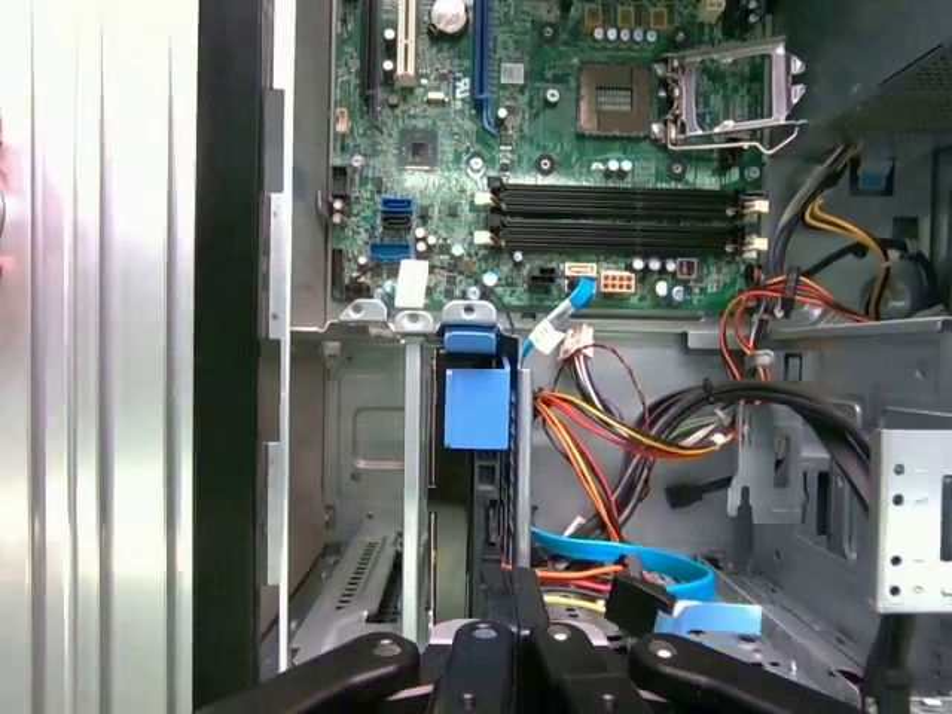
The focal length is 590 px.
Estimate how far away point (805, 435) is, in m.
0.316
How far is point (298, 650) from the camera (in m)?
0.203
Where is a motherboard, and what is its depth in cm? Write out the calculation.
Pixel: (500, 152)
Edges: (332, 152), (762, 156)
Apparent size = √((762 − 332)² + (156 − 152)²) = 430 px
Actual size ≈ 24.2 cm
Depth = focal length × actual size / apparent size = 590 × 24.2 / 430 = 33.2 cm
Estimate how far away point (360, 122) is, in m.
0.327
